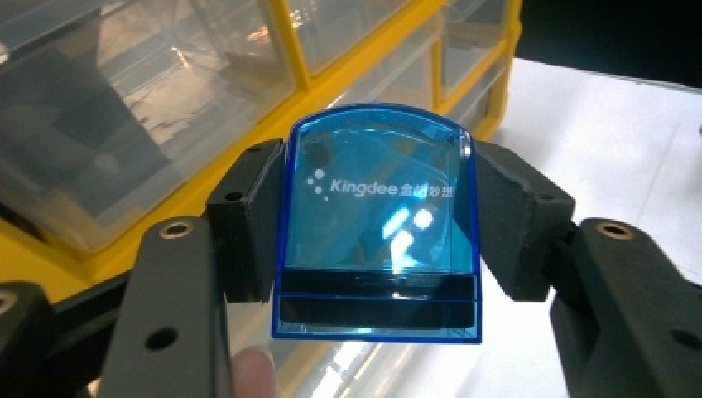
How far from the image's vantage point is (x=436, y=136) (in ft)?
0.338

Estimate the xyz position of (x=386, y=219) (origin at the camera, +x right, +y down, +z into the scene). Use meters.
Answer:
(0.010, 0.006, 0.097)

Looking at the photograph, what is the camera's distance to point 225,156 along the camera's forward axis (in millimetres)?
155

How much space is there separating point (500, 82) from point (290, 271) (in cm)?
36.1

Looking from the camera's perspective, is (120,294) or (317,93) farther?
(317,93)

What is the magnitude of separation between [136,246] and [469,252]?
0.395 feet

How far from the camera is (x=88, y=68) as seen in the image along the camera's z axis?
10.9cm

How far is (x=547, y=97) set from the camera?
45.7 cm

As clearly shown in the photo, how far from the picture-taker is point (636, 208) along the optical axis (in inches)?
13.36

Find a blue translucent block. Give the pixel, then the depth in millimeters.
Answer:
[379,224], 97 millimeters

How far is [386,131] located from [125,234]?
108 mm

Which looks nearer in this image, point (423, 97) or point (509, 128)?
point (423, 97)

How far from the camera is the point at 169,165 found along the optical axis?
0.142 meters

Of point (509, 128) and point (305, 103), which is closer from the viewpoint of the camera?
point (305, 103)

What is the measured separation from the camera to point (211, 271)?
0.066m

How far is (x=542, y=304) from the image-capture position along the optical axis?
0.299m

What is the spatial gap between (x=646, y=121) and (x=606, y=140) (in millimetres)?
54

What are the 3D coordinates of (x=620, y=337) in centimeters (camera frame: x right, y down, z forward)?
(4.2, 2.2, 5.5)
